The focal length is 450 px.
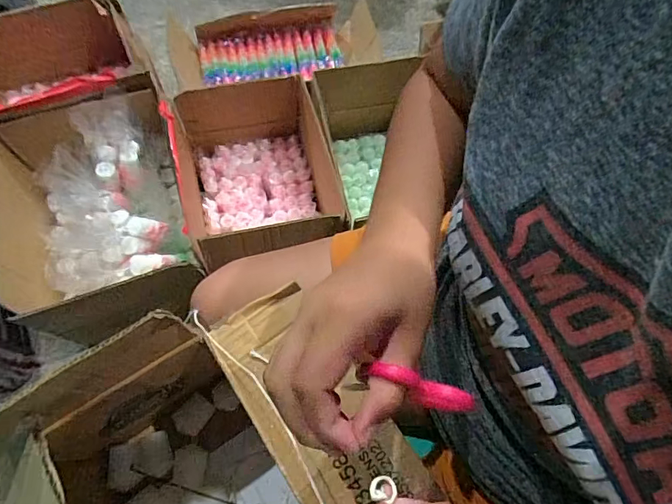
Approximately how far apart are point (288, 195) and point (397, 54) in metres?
0.686

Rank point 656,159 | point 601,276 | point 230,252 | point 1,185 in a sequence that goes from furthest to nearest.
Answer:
point 1,185, point 230,252, point 601,276, point 656,159

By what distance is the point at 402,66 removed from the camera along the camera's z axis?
93.6 cm

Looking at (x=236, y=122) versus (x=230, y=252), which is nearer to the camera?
(x=230, y=252)

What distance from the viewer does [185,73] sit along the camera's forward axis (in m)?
1.215

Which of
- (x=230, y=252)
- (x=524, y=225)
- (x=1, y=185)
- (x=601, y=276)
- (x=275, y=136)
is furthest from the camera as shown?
(x=275, y=136)

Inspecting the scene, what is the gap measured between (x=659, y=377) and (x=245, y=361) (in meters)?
0.304

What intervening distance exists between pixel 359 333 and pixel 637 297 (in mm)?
122

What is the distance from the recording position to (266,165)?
3.336 ft

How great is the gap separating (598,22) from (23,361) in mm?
1098

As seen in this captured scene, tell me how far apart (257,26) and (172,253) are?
0.573 metres

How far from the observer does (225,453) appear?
54.1cm

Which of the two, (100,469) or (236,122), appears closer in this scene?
(100,469)

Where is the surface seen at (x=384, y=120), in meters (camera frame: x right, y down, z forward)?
(0.116, -0.316, 1.084)

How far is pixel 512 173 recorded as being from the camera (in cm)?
23.8

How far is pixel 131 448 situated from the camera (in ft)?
1.686

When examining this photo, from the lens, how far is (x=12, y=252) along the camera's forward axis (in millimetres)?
801

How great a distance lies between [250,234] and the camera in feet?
2.473

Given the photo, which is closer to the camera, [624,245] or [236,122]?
[624,245]

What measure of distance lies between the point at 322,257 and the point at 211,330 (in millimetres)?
194

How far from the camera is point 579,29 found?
0.665 ft

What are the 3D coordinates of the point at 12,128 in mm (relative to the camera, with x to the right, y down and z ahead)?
(-619, -237, 855)

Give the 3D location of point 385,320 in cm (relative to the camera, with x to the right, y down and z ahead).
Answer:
(2.4, 3.4, 22.3)
